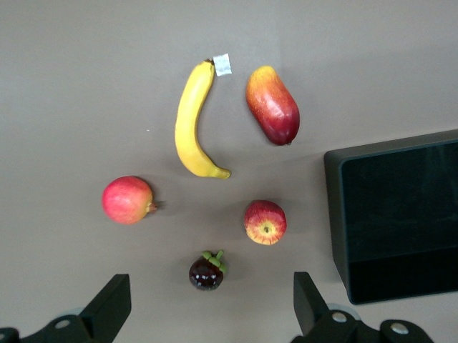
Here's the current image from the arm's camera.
In this image, the farther of the yellow banana and the black box at (x=393, y=189) from the gripper's fingertips is the black box.
Increasing the gripper's distance from the oblong red-yellow fruit at (x=273, y=105) requires a lateral move to the left.
to line up with the gripper, the apple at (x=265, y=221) should go in the frame to the left.
the on-screen vertical direction for getting the oblong red-yellow fruit at (x=273, y=105) to the apple is down
